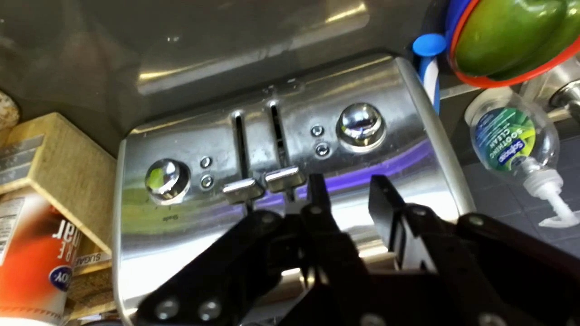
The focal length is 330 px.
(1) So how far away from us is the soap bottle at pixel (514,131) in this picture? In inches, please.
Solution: 14.3 in.
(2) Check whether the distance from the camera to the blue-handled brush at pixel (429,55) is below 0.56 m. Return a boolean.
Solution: True
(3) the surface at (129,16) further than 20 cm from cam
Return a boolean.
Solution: True
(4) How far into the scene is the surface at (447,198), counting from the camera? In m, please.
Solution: 0.237 m.
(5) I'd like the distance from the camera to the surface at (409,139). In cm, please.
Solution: 25.6 cm.
